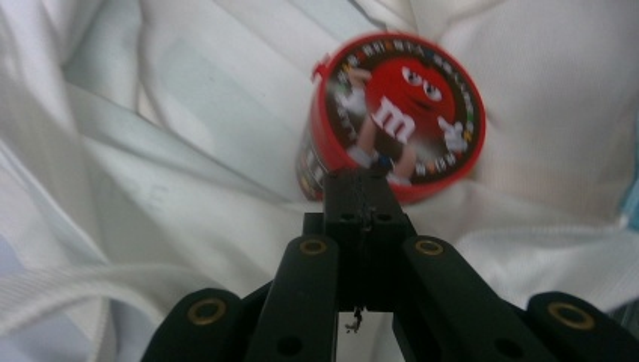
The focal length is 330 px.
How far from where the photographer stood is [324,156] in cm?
10.3

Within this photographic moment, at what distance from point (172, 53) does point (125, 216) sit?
0.321ft

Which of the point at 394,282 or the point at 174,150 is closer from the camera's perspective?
the point at 394,282

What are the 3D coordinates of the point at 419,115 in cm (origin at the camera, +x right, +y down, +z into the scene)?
(3.5, -2.3, 11.5)

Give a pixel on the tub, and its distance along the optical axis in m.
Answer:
(398,113), 0.113 m

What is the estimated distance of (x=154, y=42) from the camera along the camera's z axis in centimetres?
18.6

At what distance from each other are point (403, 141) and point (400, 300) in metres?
0.06

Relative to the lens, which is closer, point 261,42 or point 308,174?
point 308,174

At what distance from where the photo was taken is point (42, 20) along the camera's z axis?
0.13 meters

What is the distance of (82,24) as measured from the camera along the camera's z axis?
14.9cm

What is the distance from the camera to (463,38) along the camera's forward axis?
16.0cm

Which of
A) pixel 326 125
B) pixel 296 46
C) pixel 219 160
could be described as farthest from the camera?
pixel 296 46

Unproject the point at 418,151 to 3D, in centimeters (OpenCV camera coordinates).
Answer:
(3.4, -1.0, 11.2)

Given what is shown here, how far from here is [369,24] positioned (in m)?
0.22

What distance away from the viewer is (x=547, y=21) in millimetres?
134

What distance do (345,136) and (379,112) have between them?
0.58 inches

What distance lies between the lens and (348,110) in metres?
0.11

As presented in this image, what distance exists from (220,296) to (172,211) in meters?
0.10
